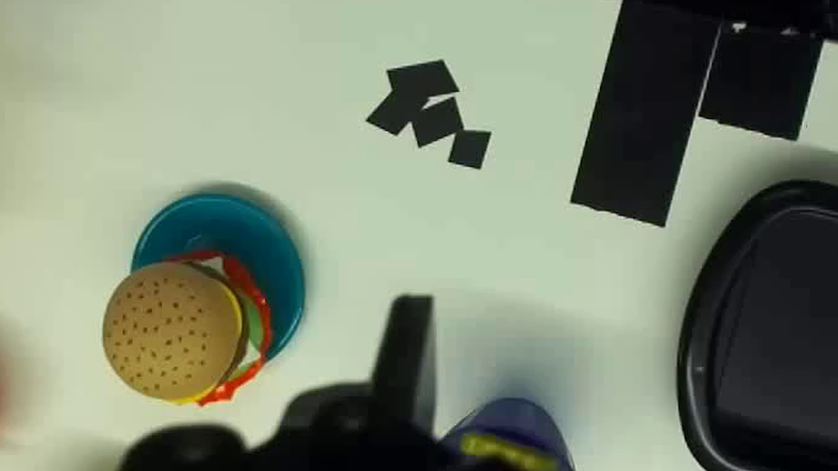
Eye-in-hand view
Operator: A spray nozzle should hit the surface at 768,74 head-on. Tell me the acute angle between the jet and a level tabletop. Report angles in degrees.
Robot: 89
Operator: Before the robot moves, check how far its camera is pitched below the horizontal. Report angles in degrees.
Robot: 75
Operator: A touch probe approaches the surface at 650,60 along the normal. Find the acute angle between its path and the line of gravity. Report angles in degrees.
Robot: 1
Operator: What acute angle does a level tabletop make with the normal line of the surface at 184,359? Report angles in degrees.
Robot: 78
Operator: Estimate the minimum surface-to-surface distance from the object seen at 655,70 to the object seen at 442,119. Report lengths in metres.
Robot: 0.07
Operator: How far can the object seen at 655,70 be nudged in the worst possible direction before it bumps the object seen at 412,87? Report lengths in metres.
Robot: 0.07
